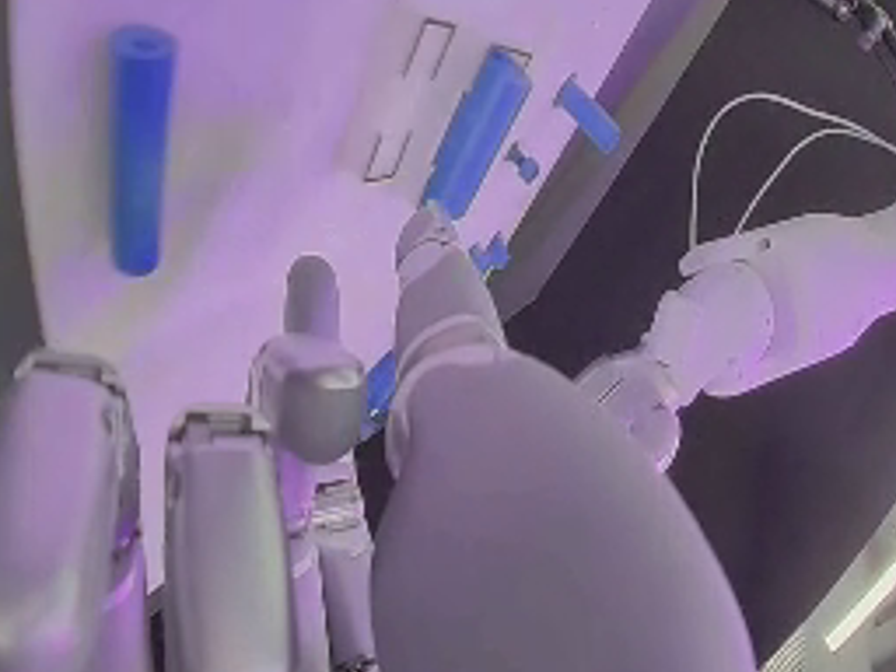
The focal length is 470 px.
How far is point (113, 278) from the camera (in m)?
0.12
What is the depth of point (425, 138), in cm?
20.3
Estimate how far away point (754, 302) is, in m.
0.32
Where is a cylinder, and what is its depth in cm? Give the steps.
Location: (141, 145)
Opposite edges: (143, 26), (143, 274)
Apparent size = 274 − 26 = 248 px
Actual size ≈ 5.0 cm
Depth = focal length × actual size ÷ apparent size = 470 × 5.0 ÷ 248 = 9.5 cm
